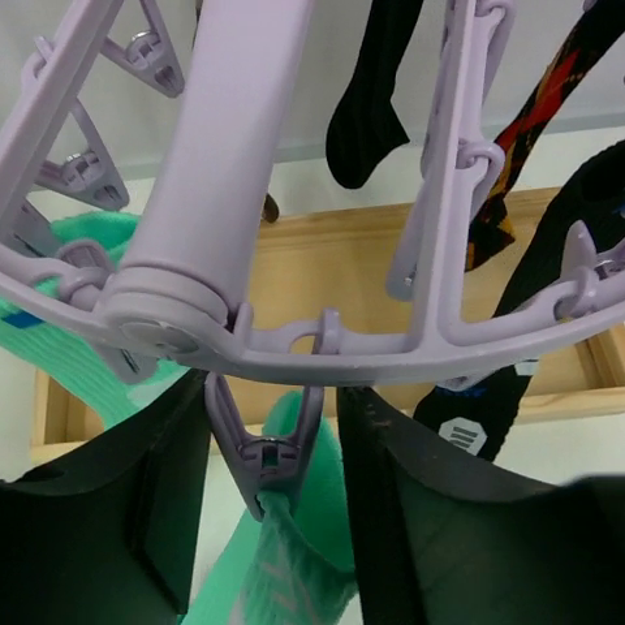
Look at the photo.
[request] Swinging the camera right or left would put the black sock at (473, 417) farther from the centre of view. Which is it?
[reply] left
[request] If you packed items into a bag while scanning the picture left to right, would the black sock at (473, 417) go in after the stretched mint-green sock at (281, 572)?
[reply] yes
